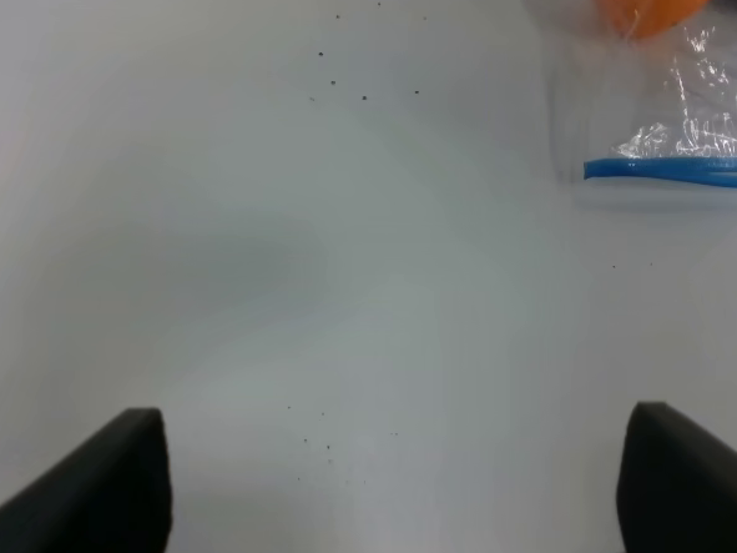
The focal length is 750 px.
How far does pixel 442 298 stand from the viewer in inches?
16.01

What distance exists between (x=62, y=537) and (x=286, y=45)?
0.445 m

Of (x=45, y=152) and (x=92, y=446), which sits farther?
(x=45, y=152)

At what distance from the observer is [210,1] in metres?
0.511

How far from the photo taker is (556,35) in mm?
514

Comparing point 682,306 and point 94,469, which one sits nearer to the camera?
point 94,469

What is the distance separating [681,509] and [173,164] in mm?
386

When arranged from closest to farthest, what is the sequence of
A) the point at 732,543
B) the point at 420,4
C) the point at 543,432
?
the point at 732,543 → the point at 543,432 → the point at 420,4

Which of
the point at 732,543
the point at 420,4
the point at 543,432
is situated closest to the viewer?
the point at 732,543

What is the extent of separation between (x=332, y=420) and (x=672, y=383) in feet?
0.579

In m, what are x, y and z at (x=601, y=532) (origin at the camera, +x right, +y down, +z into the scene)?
(0.108, 0.118, 0.353)

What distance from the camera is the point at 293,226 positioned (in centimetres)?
42.4

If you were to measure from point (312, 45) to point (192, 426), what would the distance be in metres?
0.262

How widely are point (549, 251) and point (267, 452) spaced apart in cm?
19.0

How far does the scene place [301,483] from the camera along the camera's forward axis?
35.5cm

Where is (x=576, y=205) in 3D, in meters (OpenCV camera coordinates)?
(0.122, -0.042, 0.443)

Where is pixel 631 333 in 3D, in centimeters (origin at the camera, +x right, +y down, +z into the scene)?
(14.0, 3.1, 40.4)

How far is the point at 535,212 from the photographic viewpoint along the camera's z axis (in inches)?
17.27

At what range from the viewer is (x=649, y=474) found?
11.1cm

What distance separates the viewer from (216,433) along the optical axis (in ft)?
1.196

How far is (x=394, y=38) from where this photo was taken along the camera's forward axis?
1.649 feet

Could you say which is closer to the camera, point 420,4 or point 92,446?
point 92,446

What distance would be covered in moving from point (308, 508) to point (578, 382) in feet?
0.491
